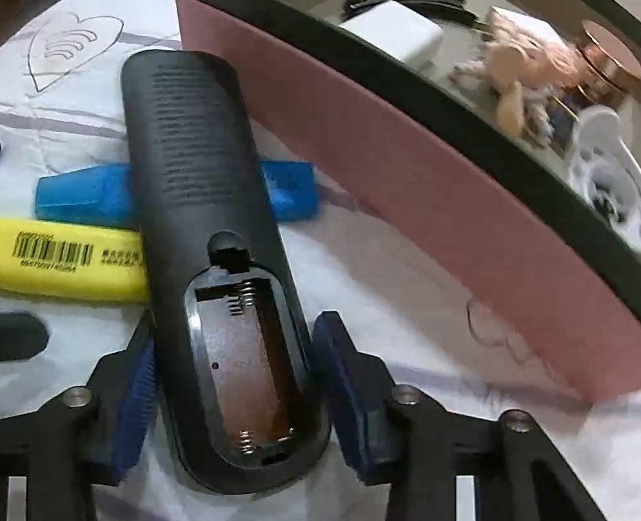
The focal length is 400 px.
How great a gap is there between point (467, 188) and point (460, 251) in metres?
0.03

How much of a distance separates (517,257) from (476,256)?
0.02 metres

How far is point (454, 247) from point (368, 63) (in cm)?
6.7

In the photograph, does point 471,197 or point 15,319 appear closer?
point 15,319

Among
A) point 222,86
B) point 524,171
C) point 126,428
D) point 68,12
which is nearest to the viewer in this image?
point 126,428

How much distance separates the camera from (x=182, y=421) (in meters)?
0.09

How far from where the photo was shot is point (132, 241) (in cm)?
11.7

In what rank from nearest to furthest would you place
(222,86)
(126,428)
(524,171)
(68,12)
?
1. (126,428)
2. (524,171)
3. (222,86)
4. (68,12)

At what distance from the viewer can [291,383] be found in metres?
0.10

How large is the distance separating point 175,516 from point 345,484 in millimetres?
50

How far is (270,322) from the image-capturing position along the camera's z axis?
108 millimetres

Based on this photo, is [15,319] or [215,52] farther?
[215,52]

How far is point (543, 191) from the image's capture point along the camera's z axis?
9.6 centimetres

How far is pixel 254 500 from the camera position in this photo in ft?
0.33

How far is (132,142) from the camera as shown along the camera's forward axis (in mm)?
112

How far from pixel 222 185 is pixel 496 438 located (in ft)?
0.33

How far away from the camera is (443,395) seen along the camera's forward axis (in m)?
0.12

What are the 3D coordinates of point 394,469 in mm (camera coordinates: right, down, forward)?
(17, 43, 74)

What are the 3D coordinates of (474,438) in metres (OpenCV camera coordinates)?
(0.035, 0.039, 0.077)

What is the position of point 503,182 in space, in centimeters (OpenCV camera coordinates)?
(5.3, -2.0, 10.3)

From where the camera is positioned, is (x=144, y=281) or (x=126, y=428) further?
(x=144, y=281)

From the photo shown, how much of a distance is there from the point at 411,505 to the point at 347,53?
0.372 feet

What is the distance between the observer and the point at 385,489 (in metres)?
0.11
